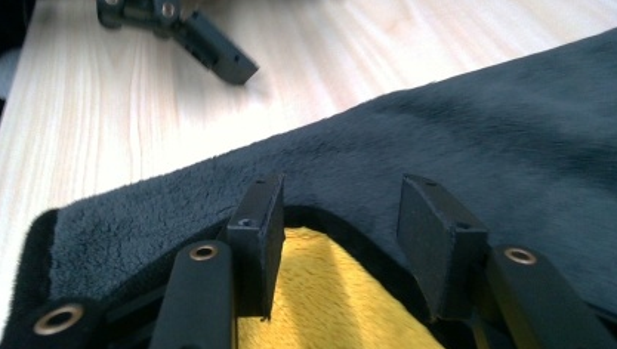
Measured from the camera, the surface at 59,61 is 21.5 centimetres away.
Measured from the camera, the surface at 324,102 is 17.0 centimetres away.
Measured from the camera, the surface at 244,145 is 16.1 centimetres away.
